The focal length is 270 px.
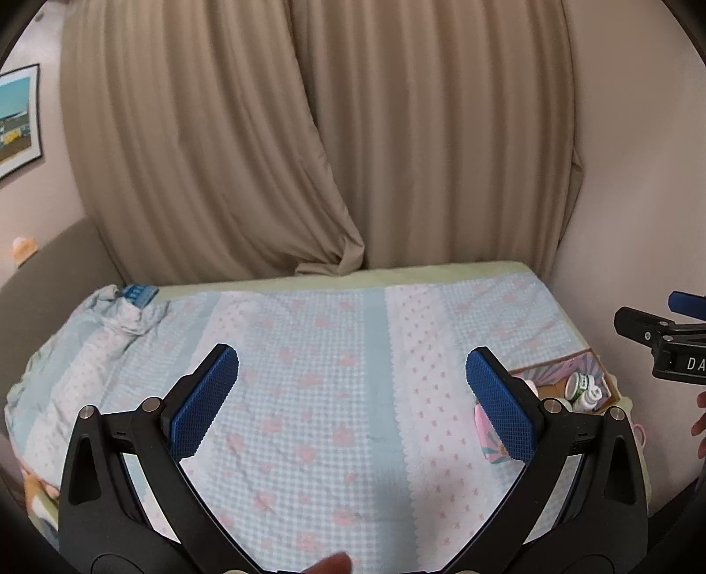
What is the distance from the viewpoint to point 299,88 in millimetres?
608

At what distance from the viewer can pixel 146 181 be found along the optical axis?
2.590 ft

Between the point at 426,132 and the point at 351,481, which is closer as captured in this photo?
the point at 351,481

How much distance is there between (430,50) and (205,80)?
2.264 feet

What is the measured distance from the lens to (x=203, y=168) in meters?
0.811

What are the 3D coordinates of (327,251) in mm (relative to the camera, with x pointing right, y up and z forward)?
(-79, 89, 937)

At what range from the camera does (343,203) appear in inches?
32.91

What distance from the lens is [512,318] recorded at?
756 mm

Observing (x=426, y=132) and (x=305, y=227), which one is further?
(x=305, y=227)

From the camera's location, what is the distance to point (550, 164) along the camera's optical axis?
0.706 meters

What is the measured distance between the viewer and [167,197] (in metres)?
0.831

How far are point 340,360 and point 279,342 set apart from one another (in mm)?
210

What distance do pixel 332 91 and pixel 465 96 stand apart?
0.422 m

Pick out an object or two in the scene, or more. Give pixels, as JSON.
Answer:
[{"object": "box", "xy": [485, 431]}]

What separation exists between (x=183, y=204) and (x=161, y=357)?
574mm

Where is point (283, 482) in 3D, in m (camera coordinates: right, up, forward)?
(-0.143, -0.443, 0.446)

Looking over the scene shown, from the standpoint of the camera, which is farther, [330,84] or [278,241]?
[278,241]

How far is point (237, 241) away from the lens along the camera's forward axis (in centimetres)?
96.7
